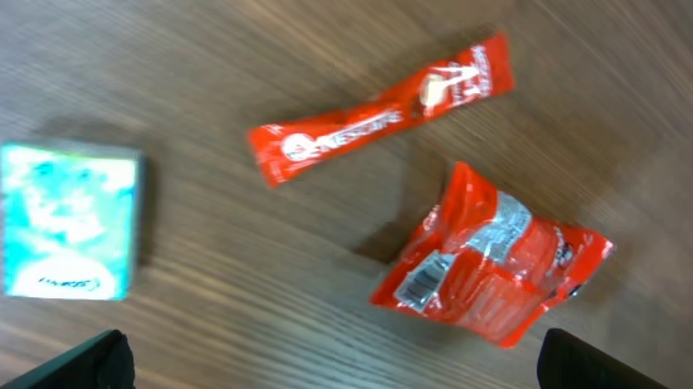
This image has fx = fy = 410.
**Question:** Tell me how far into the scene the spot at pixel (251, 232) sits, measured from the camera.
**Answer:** 9.2 inches.

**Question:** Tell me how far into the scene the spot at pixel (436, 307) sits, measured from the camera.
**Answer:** 9.8 inches.

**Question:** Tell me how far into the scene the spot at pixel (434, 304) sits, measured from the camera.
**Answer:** 9.8 inches.

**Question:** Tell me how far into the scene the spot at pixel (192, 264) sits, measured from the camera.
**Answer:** 9.1 inches.

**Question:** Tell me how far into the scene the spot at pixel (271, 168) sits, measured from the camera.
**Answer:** 8.3 inches.

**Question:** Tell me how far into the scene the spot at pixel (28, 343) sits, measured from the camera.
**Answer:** 8.5 inches.

